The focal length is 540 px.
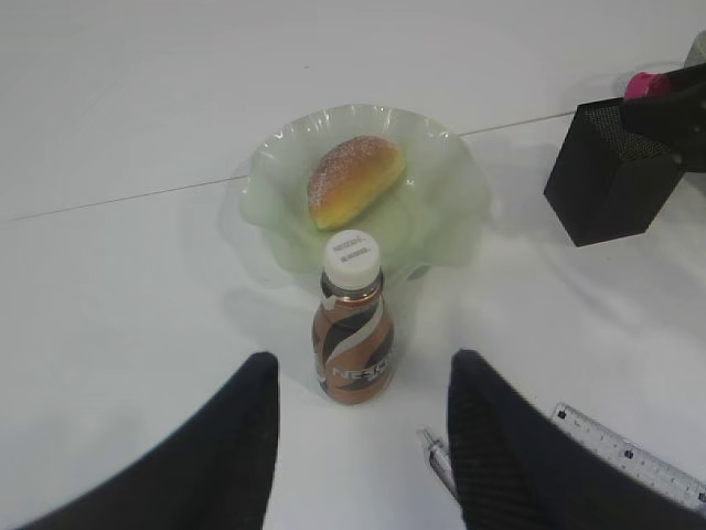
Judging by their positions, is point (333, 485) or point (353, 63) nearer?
point (333, 485)

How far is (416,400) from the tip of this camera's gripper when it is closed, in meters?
0.313

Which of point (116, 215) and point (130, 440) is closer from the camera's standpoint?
point (130, 440)

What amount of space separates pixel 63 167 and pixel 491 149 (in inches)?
17.72

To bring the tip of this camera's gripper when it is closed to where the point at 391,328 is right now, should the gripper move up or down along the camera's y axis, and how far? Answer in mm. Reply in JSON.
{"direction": "down", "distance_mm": 23}

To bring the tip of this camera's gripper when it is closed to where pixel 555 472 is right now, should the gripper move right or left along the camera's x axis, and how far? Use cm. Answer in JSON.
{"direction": "right", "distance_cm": 2.5}

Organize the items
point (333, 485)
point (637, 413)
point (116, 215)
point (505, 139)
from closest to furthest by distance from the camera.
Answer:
1. point (333, 485)
2. point (637, 413)
3. point (116, 215)
4. point (505, 139)

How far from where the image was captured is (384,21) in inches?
28.75

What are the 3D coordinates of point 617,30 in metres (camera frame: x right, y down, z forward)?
(0.343, -0.283, 0.715)

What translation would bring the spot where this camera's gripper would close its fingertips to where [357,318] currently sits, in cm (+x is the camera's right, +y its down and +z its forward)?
(0.0, 1.1, 20.5)

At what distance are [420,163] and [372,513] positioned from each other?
31.4 cm

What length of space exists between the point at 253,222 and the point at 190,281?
0.274ft

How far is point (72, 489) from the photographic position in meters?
0.381

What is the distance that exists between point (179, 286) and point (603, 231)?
1.259 feet

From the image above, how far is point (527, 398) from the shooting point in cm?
42.0

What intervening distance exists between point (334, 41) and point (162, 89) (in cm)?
22.5

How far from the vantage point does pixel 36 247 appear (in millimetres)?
506

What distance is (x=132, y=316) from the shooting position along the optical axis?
46.3 centimetres

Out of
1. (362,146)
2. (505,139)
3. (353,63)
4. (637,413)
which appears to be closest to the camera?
(637,413)

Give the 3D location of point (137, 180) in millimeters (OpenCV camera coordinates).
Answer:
(-222, -68, 558)

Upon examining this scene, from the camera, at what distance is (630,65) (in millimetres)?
670

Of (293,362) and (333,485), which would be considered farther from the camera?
(293,362)

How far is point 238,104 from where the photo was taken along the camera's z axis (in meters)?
0.630

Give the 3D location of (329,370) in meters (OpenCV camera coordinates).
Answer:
(-0.017, 0.084, 0.370)

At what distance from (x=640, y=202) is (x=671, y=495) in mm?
230

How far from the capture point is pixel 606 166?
0.439 meters

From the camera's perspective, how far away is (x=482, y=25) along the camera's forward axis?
722mm
